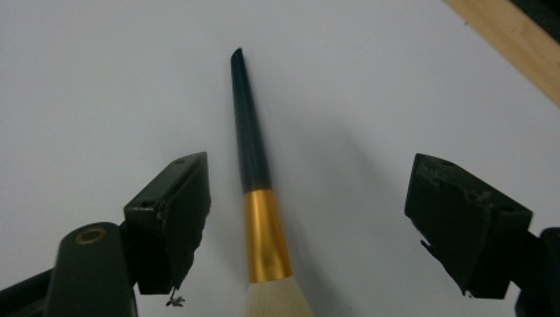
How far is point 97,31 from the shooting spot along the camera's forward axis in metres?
0.19

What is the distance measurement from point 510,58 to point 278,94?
22.8 cm

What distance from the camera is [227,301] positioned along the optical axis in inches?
5.88

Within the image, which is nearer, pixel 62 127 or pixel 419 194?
pixel 419 194

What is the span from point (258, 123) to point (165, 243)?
0.383 feet

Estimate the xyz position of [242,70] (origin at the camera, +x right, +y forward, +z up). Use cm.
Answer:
(-2.4, 18.6, 5.7)

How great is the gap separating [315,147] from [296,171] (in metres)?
0.02

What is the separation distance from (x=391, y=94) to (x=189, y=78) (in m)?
0.14

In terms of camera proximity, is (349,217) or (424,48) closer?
(349,217)

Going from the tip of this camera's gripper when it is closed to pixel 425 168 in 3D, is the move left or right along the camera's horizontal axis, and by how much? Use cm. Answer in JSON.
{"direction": "right", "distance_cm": 3.6}

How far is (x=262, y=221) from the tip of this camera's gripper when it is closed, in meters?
0.05

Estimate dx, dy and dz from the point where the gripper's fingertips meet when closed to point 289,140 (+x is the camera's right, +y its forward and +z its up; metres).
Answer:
(-0.002, 0.071, 0.018)

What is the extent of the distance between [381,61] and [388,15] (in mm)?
48

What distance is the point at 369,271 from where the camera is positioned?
165mm

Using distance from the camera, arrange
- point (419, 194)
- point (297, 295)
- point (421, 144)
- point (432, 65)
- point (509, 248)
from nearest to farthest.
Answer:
point (509, 248)
point (419, 194)
point (297, 295)
point (421, 144)
point (432, 65)

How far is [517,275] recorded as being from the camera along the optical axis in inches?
2.66

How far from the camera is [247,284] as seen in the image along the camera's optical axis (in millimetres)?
153

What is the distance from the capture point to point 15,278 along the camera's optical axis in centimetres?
13.9

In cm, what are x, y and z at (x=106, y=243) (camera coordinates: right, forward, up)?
(-3.7, 6.1, -1.8)

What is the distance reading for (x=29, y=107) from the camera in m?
0.17

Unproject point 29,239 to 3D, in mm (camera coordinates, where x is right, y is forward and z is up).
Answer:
(-127, 145, -42)

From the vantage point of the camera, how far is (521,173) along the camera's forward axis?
0.20 meters

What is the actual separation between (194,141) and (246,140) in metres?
0.03

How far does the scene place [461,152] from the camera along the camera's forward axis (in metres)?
0.20

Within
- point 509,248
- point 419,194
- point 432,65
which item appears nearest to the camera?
point 509,248

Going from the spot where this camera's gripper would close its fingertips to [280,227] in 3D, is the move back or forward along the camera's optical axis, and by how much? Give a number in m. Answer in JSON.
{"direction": "forward", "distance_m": 0.041}

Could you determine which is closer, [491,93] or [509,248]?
[509,248]
